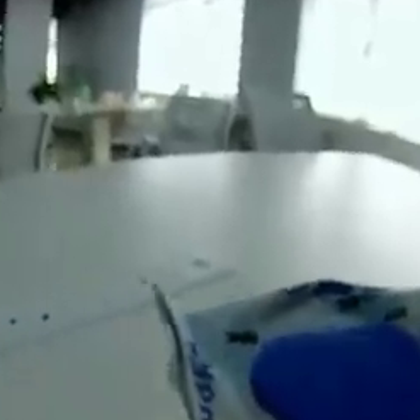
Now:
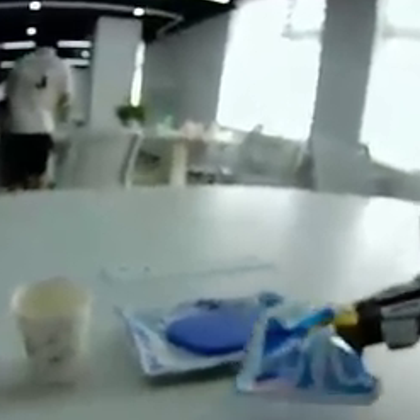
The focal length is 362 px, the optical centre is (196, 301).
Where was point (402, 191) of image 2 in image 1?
[345, 142]
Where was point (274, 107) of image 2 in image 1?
[198, 68]
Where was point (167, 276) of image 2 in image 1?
[77, 322]
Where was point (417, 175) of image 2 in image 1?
[358, 124]
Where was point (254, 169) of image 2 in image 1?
[182, 134]
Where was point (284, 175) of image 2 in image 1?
[216, 138]
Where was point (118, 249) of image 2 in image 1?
[8, 280]
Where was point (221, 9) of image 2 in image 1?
out of view
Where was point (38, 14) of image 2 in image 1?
out of view
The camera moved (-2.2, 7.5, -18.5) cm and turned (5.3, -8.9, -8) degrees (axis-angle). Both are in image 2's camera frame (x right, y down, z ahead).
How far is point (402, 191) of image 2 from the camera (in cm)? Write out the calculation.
In image 1: (345, 142)
Lens distortion: too large to triangulate
Depth ≈ 218.6 cm
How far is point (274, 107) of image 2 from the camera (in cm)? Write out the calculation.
In image 1: (198, 68)
Lens distortion: too large to triangulate
Depth ≈ 335.5 cm
